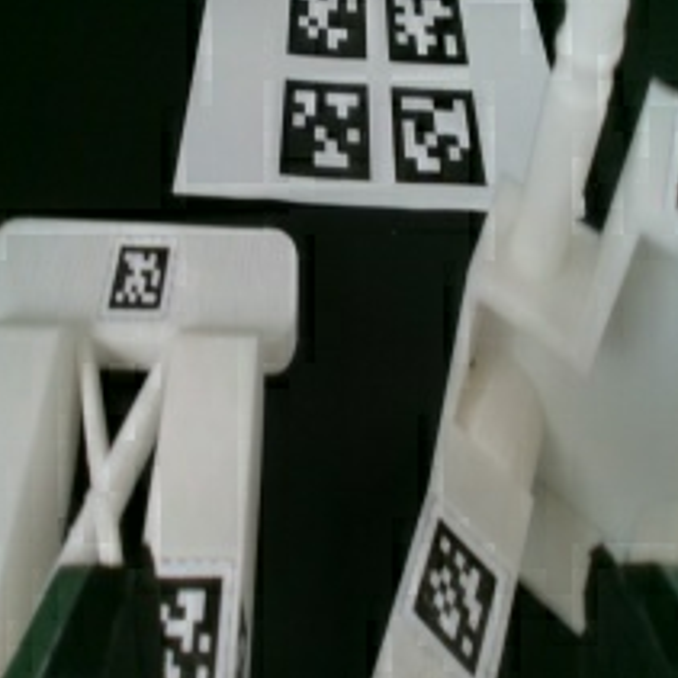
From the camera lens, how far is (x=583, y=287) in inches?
5.62

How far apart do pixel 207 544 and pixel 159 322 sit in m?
0.065

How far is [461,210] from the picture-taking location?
0.846ft

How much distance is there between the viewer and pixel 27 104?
0.913ft

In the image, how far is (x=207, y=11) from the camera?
0.318 m

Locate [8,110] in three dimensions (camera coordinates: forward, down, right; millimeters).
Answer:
(275, -69, -178)

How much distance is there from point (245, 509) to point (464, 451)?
0.238 ft

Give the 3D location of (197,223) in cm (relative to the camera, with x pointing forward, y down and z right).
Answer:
(24.9, -3.2, -6.9)

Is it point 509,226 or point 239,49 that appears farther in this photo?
point 239,49

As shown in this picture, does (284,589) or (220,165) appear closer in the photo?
(284,589)

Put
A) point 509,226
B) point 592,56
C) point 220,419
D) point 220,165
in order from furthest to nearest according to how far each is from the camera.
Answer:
point 220,165
point 220,419
point 509,226
point 592,56

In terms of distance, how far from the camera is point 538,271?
143 millimetres

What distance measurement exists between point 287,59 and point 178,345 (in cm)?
15.5

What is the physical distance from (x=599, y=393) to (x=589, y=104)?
69mm

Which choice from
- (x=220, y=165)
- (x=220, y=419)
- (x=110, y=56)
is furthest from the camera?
(x=110, y=56)

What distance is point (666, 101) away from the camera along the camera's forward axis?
12.8 cm

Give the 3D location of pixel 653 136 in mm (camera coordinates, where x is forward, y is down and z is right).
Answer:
(124, -28, 77)

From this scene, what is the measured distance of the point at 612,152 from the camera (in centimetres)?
27.9

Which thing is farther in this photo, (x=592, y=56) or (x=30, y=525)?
(x=30, y=525)

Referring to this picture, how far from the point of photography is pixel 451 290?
237 millimetres

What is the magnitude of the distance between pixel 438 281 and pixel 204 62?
15.8 cm

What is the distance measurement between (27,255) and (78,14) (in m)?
0.143

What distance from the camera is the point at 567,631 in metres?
0.179
